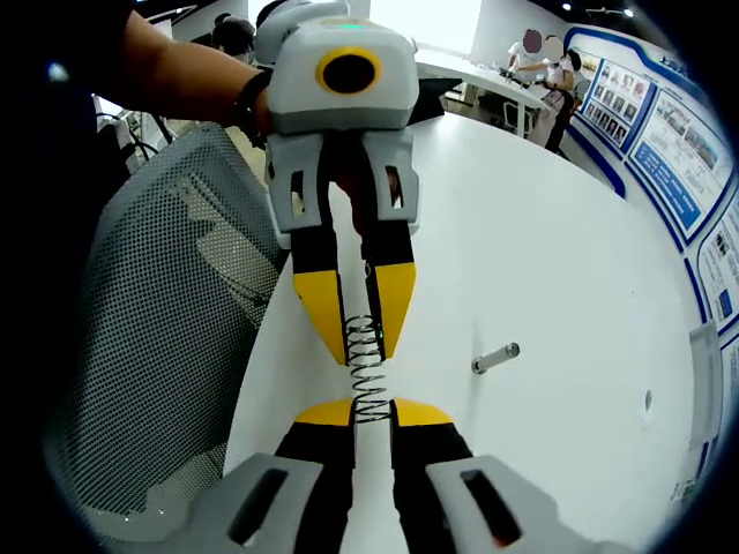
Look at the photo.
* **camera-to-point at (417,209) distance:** 12.0 cm
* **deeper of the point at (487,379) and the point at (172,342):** the point at (487,379)
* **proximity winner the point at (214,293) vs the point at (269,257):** the point at (214,293)
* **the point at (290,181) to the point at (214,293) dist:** 14.2 cm
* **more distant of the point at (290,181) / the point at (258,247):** the point at (258,247)
